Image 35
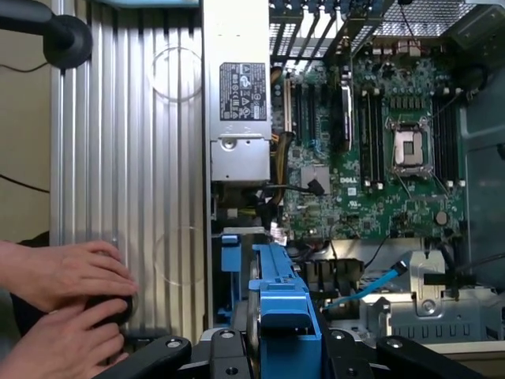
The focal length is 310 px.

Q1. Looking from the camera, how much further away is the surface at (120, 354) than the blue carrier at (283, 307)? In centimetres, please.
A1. Just about 32.6 cm.

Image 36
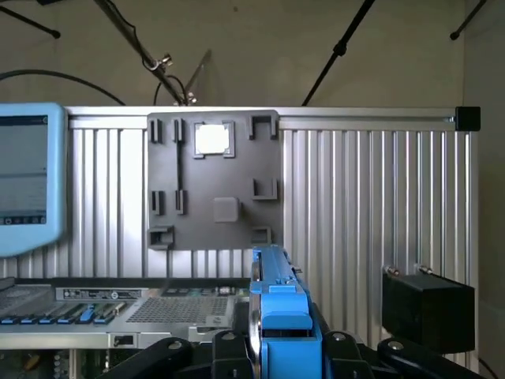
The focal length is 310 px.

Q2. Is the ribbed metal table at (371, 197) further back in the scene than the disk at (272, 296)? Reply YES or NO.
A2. YES.

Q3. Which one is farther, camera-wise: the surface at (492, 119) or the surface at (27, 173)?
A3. The surface at (492, 119) is further away.

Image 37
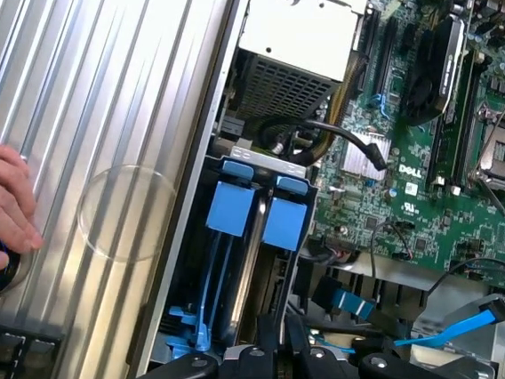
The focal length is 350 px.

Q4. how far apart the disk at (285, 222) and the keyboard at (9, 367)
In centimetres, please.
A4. Roughly 26.6 cm.

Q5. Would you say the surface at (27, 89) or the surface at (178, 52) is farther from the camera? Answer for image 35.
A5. Looks like the surface at (27, 89).

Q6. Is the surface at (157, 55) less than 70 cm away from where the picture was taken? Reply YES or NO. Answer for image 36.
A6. NO.

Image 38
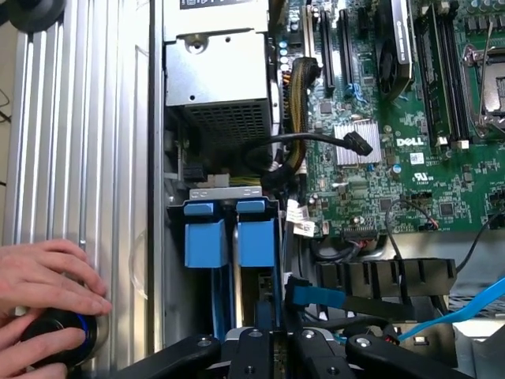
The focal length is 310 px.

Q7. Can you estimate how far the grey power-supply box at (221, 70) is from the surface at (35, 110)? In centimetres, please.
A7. ~33.1 cm

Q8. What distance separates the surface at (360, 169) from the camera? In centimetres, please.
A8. It's about 32.3 cm away.

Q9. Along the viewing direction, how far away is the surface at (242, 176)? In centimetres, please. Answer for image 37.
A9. The camera is 19.2 cm from the surface at (242, 176).

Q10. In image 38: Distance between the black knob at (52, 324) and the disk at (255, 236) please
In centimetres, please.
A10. Estimated: 25.1 cm.

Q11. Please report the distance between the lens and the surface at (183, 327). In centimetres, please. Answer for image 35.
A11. It's 48.7 cm away.

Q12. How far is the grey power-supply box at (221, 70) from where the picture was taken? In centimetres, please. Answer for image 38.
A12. It's about 19.3 cm away.

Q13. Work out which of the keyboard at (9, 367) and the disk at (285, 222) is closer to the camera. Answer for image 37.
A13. The disk is closest.

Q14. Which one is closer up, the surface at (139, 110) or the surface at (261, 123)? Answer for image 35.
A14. It looks like the surface at (261, 123) is nearer.

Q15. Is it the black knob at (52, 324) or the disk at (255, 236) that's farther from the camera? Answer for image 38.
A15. My answer is the black knob.

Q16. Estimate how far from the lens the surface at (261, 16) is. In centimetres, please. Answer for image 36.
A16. About 135.2 cm from the camera.

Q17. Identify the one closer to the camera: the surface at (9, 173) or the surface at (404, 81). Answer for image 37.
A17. The surface at (9, 173).

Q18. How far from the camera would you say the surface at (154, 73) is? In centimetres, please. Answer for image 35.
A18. The depth is 50.1 cm.

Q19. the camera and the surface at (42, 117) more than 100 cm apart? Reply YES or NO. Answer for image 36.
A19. NO.

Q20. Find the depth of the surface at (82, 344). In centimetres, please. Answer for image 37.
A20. That's 32.2 cm.

